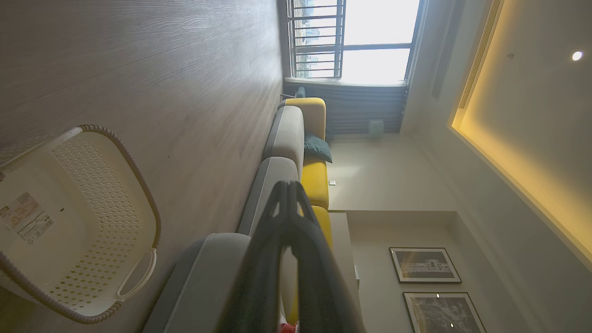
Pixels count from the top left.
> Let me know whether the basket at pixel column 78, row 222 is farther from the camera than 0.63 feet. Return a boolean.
True
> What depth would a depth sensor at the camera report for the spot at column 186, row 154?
About 2.9 feet
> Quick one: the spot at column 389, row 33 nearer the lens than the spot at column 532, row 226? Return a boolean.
False
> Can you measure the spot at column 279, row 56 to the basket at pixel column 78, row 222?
About 10.8 feet
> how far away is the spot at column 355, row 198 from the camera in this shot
About 9.6 feet
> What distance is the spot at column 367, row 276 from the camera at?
About 7.9 feet
